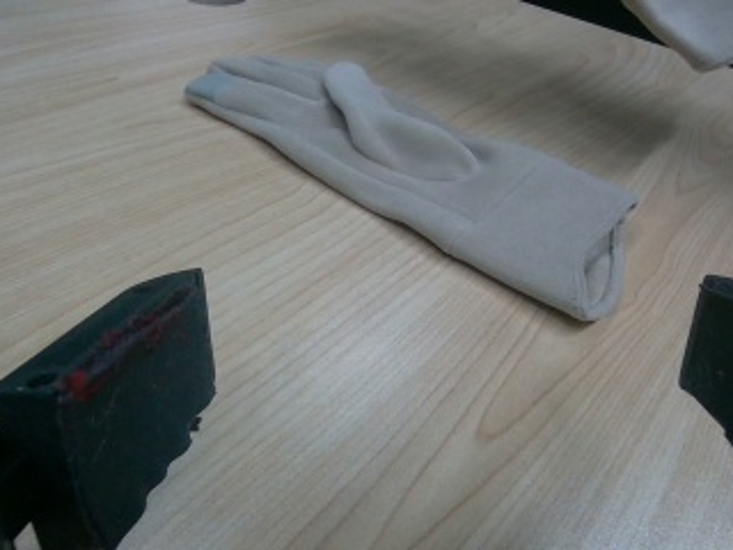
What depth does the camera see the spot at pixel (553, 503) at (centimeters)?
12.8 cm.
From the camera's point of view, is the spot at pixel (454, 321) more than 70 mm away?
Yes.
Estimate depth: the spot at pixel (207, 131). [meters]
0.260 m.
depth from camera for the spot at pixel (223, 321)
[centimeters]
16.8 cm.
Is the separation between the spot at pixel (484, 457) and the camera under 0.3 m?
Yes.
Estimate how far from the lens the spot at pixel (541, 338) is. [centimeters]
16.9 cm.
